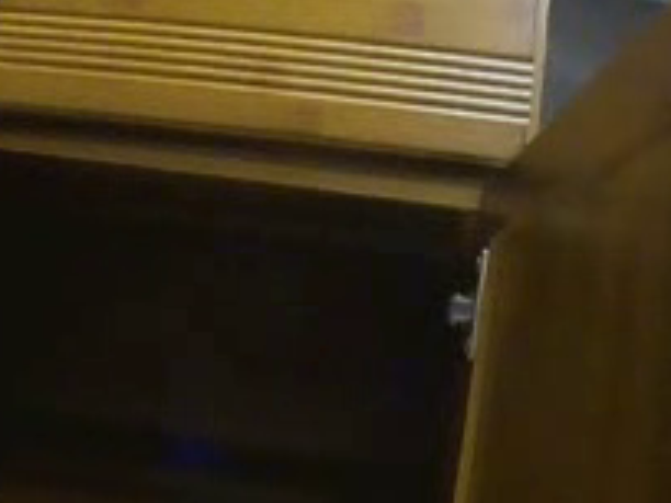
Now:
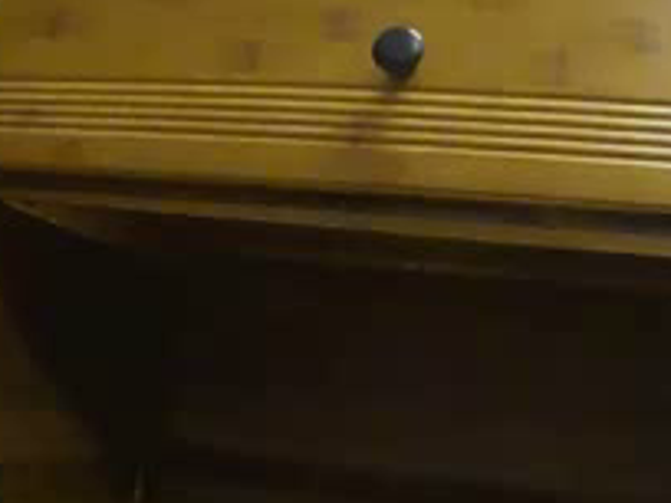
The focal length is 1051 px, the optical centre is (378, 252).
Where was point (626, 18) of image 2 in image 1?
out of view
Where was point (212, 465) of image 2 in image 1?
out of view
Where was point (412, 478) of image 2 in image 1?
[43, 416]
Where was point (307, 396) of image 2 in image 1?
out of view
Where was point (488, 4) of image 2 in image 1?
out of view
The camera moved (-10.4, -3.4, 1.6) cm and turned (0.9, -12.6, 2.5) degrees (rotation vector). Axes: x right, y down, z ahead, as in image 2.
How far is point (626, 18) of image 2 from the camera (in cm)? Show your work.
Match in image 1: out of view, so can't triangulate
Estimated depth ≈ 49.5 cm
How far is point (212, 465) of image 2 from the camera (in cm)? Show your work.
Match in image 1: out of view, so can't triangulate
Estimated depth ≈ 83.3 cm
